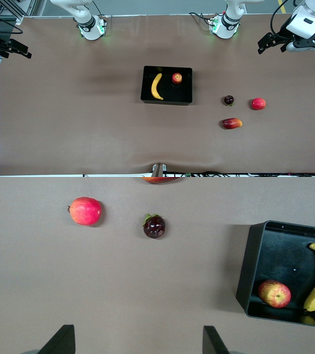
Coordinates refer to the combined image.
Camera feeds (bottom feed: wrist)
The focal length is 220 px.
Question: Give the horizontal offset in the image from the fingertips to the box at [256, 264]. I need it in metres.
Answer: Right by 0.259 m.

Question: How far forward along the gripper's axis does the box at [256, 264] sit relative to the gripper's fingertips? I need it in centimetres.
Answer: 35.8 cm.

